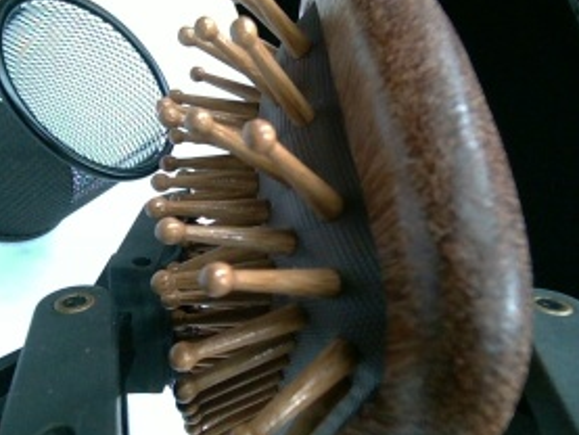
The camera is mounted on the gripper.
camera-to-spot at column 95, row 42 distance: 0.213 m
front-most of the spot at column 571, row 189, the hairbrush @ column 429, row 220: The hairbrush @ column 429, row 220
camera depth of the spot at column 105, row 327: 0.071 m
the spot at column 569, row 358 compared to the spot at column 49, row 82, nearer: The spot at column 569, row 358
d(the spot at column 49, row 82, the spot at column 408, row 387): 0.203 m
